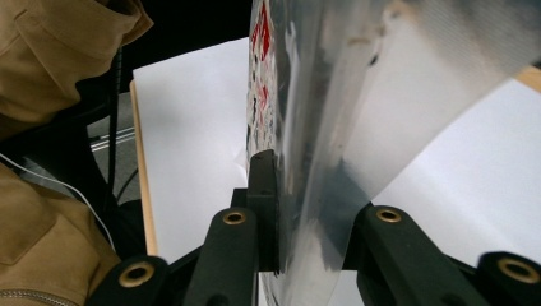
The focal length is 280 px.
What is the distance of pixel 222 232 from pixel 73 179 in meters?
0.469

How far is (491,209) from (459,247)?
0.185ft

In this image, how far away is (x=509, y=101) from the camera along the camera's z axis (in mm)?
352

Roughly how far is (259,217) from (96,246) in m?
0.306

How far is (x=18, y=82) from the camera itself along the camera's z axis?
315mm

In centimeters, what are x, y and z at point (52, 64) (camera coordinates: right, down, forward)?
(-24.1, -9.8, 30.5)

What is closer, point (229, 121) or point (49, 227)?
point (49, 227)

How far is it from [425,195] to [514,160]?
0.370 ft

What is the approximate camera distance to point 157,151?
361 millimetres

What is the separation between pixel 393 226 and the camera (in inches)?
2.76

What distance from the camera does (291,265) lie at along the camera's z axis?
7.8 cm

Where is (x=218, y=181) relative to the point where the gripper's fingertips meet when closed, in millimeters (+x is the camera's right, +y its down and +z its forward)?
(-68, 27, 209)

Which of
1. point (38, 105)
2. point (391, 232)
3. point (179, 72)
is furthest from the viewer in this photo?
point (179, 72)

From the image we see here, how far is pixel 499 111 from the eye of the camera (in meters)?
0.343

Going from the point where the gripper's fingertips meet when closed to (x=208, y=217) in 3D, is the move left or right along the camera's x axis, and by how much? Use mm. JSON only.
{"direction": "left", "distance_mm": 74}

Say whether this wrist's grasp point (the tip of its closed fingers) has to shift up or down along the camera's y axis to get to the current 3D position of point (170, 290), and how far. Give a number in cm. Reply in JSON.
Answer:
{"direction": "down", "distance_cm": 2.3}

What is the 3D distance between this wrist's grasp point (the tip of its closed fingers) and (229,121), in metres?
0.281

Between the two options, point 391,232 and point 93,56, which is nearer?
point 391,232

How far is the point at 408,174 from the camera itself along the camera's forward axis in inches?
11.89

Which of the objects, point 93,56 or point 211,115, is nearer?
point 93,56

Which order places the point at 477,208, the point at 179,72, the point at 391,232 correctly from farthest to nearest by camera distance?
the point at 179,72, the point at 477,208, the point at 391,232

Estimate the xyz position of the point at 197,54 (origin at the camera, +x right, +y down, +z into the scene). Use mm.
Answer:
(-131, -177, 496)

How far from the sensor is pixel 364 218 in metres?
0.075

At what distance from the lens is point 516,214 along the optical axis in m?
0.262

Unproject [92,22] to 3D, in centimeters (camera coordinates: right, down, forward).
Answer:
(-18.6, -13.7, 28.9)

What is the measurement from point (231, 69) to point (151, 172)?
21.6 centimetres
